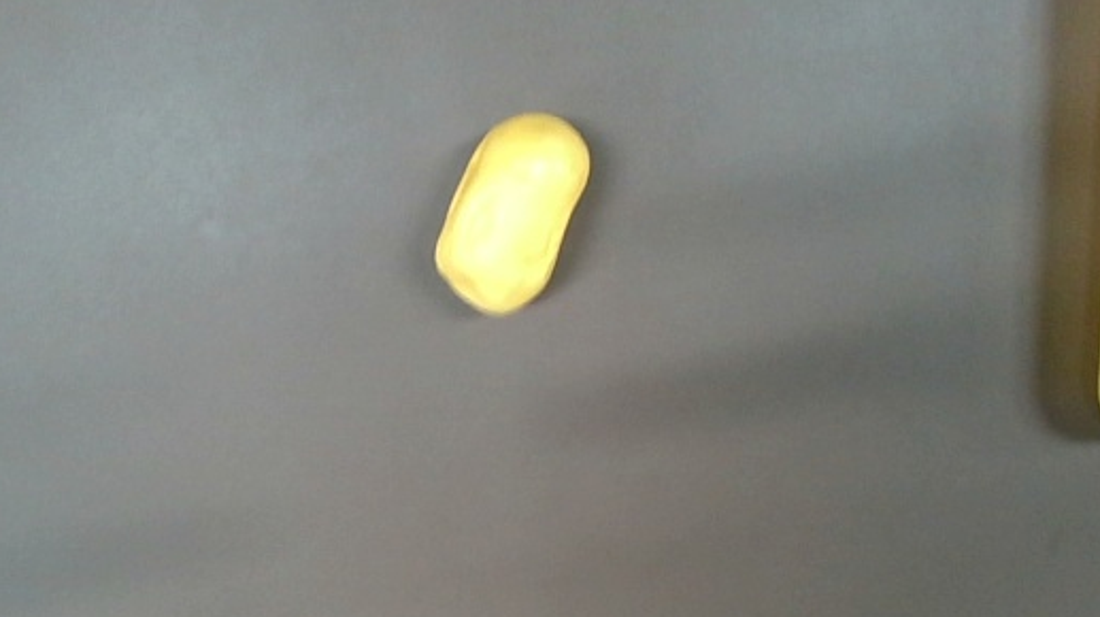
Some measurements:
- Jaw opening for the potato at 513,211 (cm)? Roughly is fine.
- 6 cm.
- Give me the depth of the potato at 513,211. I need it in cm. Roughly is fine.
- 38 cm.
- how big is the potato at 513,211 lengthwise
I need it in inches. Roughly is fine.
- 4 in.
